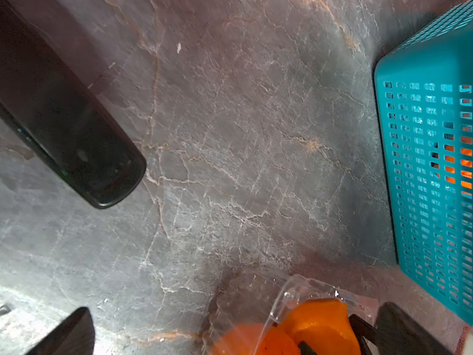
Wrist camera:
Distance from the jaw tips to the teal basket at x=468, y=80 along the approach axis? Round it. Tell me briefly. Roughly 16 centimeters ahead of the tips.
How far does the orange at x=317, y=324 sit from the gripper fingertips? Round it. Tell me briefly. Close to 15 centimeters.
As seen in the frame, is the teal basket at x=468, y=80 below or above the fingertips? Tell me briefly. The teal basket at x=468, y=80 appears above the fingertips in the frame.
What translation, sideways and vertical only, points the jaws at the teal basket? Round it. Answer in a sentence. Shift it 18 centimeters right and 4 centimeters up.
